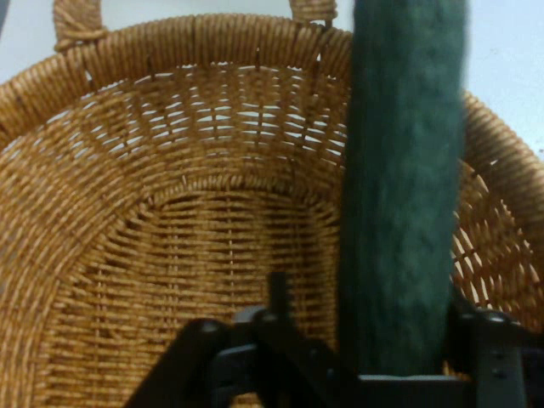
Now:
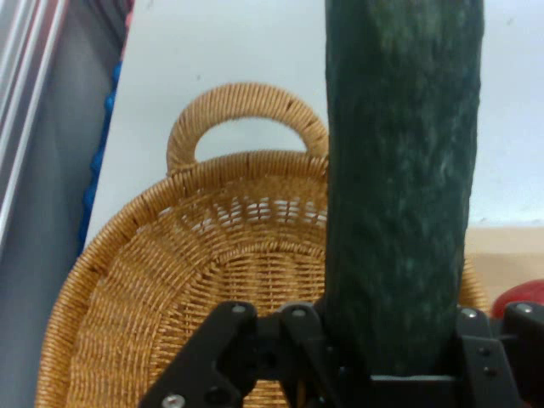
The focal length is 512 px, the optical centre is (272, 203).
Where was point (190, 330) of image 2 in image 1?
[103, 306]
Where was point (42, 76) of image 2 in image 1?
out of view
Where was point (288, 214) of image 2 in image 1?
[260, 133]
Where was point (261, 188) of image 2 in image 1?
[218, 85]
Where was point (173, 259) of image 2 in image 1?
[80, 197]
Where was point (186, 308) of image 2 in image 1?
[99, 271]
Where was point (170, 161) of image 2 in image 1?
[59, 23]
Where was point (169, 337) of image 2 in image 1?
[70, 315]
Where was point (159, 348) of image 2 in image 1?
[53, 332]
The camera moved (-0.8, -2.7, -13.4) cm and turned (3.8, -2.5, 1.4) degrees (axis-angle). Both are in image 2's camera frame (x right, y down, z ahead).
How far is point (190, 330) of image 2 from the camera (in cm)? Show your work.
Match in image 1: (103, 306)
Lens distortion: small
With the camera's turn undone = (103, 306) rotated by (-3.8, 2.5, -1.4) degrees = (128, 344)
Parallax in x = 128 - 190 = -62 px
Pixels from centre = 128 - 272 = -144 px
Depth = (focal length · move right - pixels from centre · move ahead) / parallax = (512 · (-0.8) - (-144) · (-13.4)) / (-62) = (-409.6 - 1929.6) / (-62) = -2339.2 / (-62) = 37.7 cm
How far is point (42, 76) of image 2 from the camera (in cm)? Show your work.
Match in image 1: out of view, so can't triangulate
Estimated depth ≈ 46.1 cm
